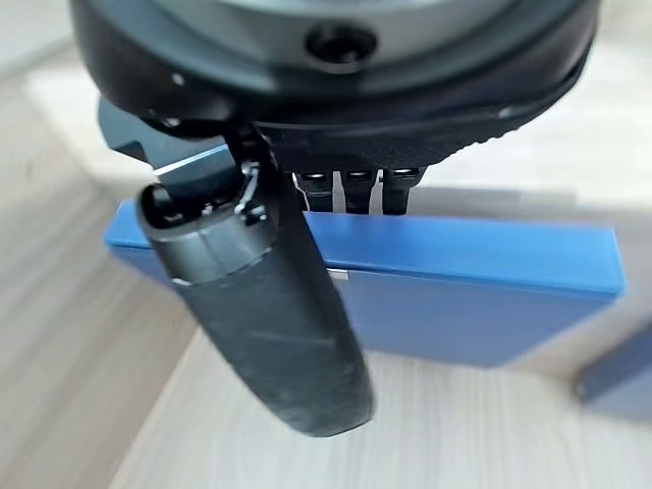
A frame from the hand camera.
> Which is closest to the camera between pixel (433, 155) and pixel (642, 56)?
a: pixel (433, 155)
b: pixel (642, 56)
a
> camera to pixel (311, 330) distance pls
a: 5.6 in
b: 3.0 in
b
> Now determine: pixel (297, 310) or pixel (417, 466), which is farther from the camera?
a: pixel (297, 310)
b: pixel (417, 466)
b
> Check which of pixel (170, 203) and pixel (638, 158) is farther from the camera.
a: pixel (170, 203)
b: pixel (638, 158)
b
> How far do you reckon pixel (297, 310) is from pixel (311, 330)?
0.3 in
